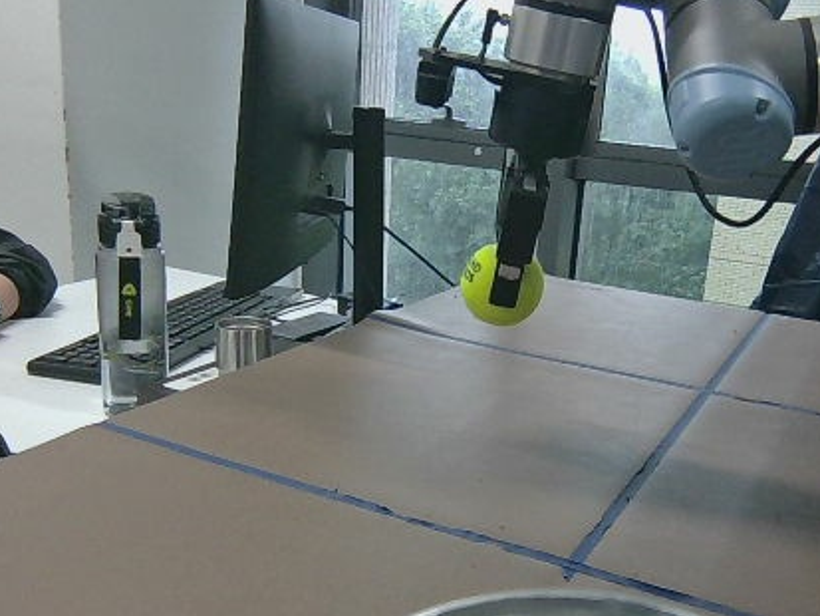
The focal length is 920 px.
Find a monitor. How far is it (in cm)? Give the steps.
Position in the image: (292, 132)
Edge pixels: (284, 275), (304, 5)
Size in pixels = √((304 - 284)² + (275 - 5)²) = 271 px
True size ≈ 31.3 cm
Depth = focal length · true size / size in pixels = 920 · 31.3 / 271 = 106.3 cm
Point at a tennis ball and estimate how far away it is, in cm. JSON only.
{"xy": [481, 287], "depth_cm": 72.7}
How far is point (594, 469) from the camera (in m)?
0.717
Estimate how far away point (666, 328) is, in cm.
115.9
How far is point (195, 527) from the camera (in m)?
0.581
